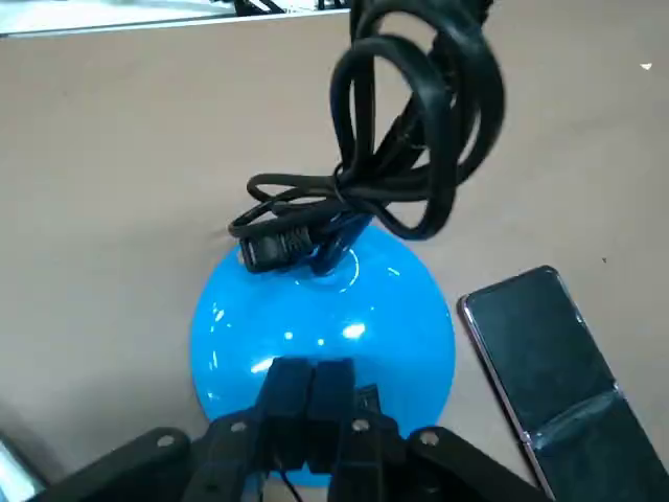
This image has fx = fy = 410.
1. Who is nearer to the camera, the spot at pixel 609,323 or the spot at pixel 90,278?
spot at pixel 90,278
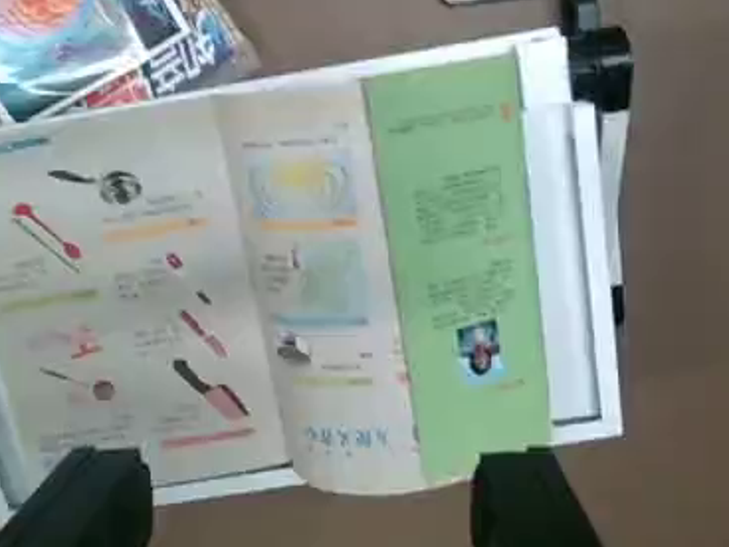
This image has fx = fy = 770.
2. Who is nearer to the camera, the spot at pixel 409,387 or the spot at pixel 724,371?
spot at pixel 409,387
